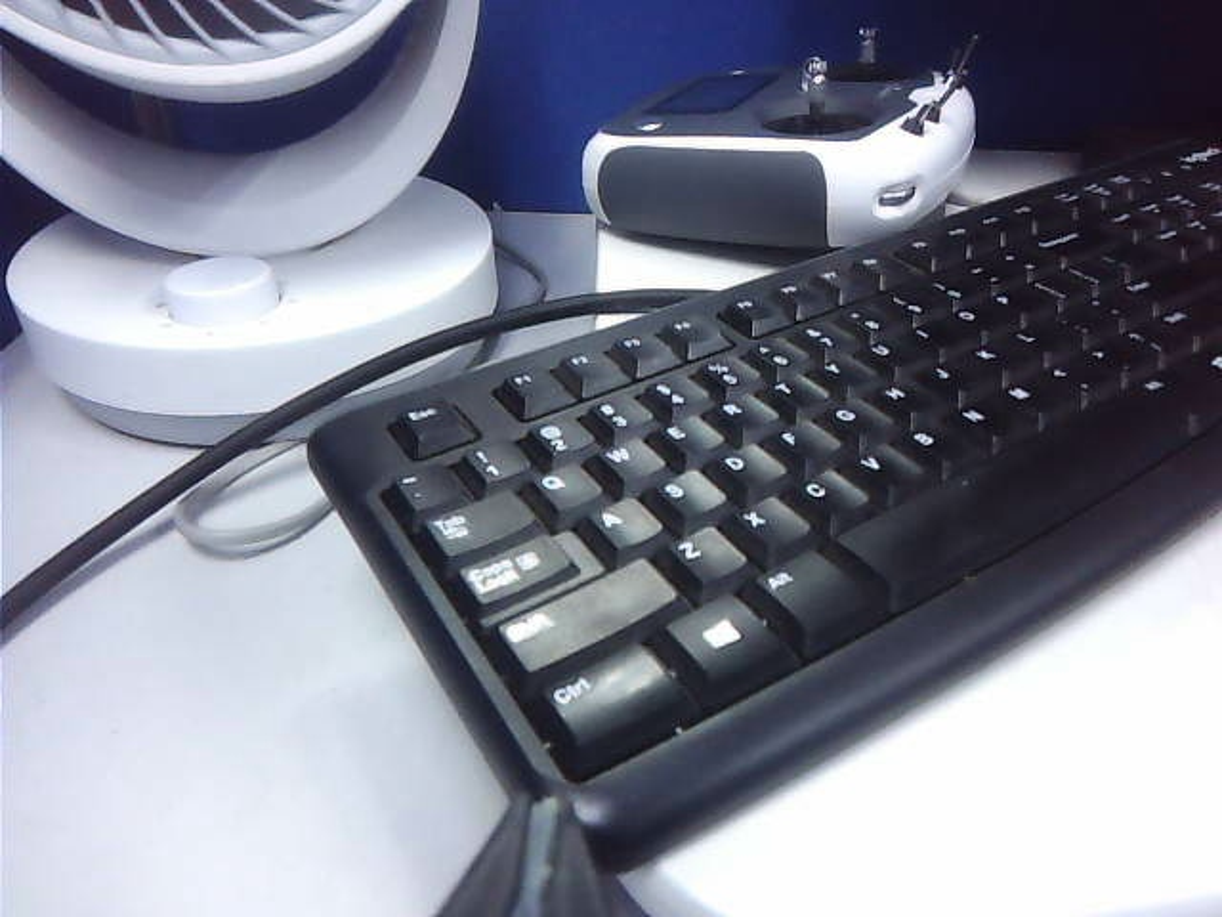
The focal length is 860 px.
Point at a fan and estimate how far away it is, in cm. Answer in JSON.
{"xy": [210, 281], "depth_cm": 32.8}
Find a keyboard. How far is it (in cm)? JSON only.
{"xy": [680, 543], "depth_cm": 19.1}
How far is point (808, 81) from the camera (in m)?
0.377
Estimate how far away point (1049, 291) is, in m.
0.287
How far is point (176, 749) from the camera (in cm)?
22.8
